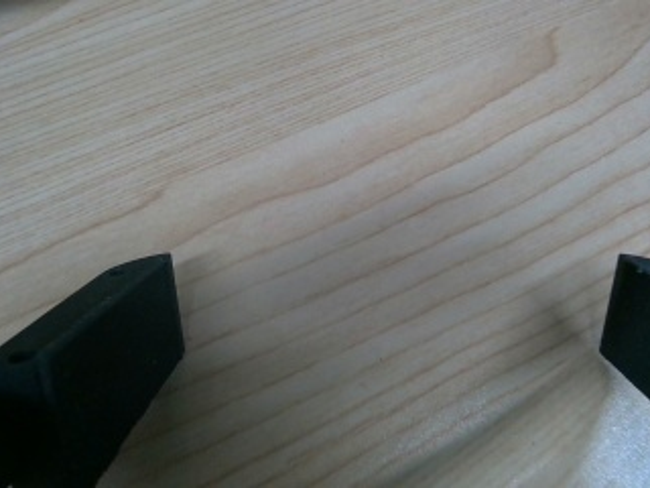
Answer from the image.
Roughly how far is the surface at <581, 120> from the surface at <208, 367> in the actual scene? Answer: 14.8 cm
The surface at <439, 318> and the surface at <620, 216>: distance? Answer: 7.0 cm
Compare the depth of the surface at <208, 367> and the surface at <638, 287>; which is closer to the camera? Answer: the surface at <638, 287>
For this photo, is the surface at <439, 318> or the surface at <581, 120> closer to the camera? Answer: the surface at <439, 318>
What's the camera's distance to the surface at <206, 340>? Answer: 12.3 cm
the surface at <620, 216> further than 20 cm from cam
Reply YES or NO. Answer: NO
